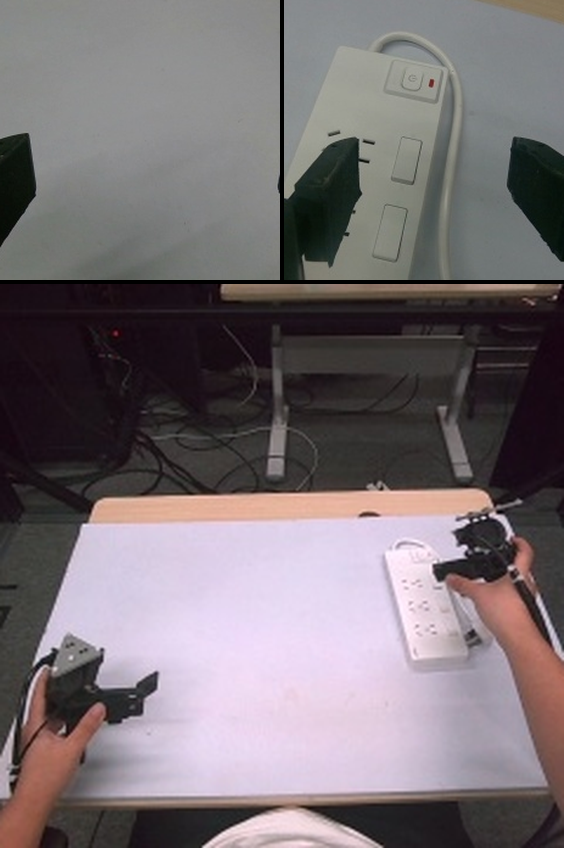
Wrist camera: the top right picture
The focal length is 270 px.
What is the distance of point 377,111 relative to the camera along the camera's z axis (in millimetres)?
175

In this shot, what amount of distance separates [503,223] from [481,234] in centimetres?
1.7

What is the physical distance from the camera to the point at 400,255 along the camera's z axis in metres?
0.145

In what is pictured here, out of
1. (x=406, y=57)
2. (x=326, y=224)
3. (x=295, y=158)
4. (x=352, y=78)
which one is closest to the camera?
(x=326, y=224)

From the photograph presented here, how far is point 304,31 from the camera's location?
22.3cm

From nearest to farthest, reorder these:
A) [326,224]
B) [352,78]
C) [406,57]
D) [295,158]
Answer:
[326,224] < [295,158] < [352,78] < [406,57]

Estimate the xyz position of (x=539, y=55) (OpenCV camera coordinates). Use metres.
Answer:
(0.101, -0.074, 0.237)

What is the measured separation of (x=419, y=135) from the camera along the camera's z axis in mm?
172

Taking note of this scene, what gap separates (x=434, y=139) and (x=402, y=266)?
77mm

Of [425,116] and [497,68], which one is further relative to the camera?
[497,68]

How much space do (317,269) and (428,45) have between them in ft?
0.592

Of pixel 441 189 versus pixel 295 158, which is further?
pixel 441 189

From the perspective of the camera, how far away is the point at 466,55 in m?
0.229

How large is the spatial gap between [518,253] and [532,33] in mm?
189

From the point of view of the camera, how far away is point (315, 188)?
67 millimetres

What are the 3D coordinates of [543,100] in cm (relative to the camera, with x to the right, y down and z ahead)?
(9.8, -3.2, 22.1)

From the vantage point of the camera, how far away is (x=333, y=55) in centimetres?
21.7

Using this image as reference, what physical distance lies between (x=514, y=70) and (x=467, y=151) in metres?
0.087

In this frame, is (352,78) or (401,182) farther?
(352,78)

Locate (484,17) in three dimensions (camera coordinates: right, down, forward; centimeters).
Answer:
(5.5, -11.3, 24.6)

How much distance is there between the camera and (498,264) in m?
0.173

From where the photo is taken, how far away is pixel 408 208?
154 mm

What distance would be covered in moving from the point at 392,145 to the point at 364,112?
0.030 metres
